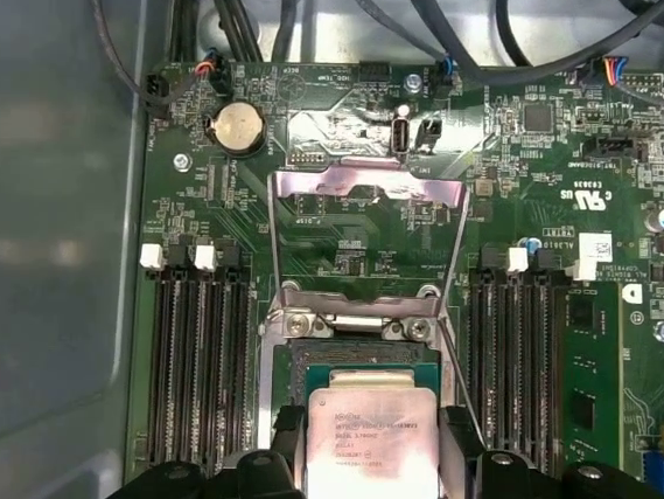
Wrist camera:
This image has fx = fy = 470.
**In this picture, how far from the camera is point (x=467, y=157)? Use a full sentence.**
The camera sees point (x=467, y=157) at a depth of 18.7 centimeters.

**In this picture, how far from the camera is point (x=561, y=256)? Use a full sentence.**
The camera sees point (x=561, y=256) at a depth of 18.2 centimeters.

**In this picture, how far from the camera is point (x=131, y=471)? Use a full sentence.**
The camera sees point (x=131, y=471) at a depth of 18.2 centimeters.

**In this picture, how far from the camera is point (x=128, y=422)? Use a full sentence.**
The camera sees point (x=128, y=422) at a depth of 18.4 centimeters.

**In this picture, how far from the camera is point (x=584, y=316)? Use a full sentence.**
The camera sees point (x=584, y=316) at a depth of 16.0 centimeters.

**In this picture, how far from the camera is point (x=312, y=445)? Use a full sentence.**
The camera sees point (x=312, y=445) at a depth of 15.4 centimeters.

